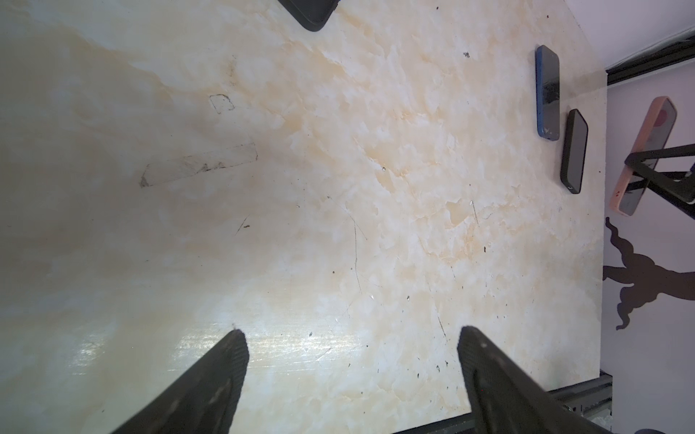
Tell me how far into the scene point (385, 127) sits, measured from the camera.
24.0 centimeters
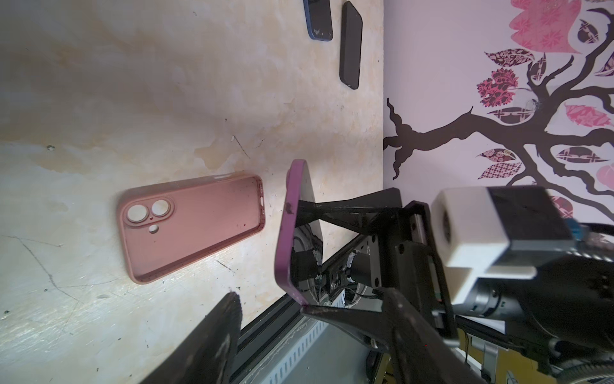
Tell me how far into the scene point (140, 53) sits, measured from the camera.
18.5 centimeters
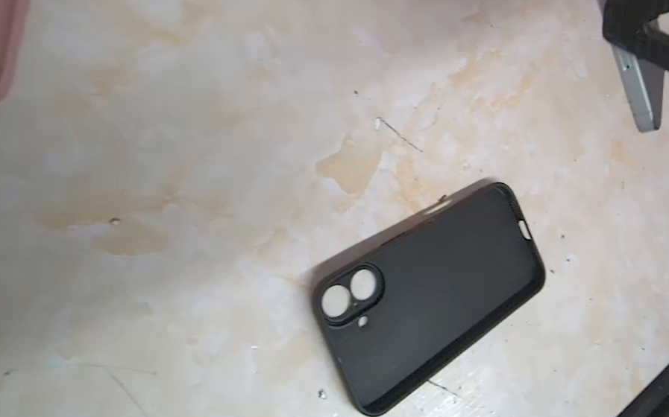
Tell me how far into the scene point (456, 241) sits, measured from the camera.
30.2 centimeters
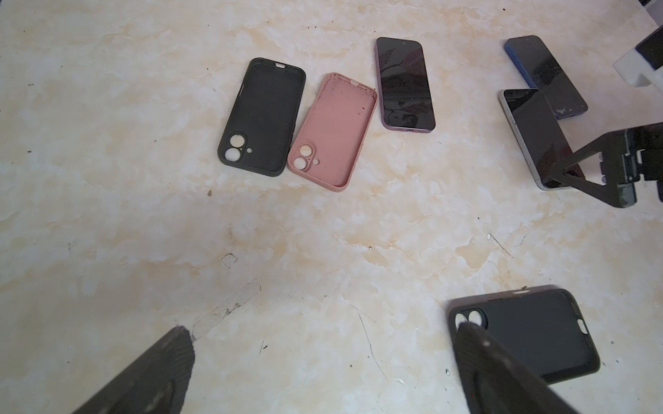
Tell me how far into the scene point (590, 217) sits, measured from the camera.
36.6 centimeters
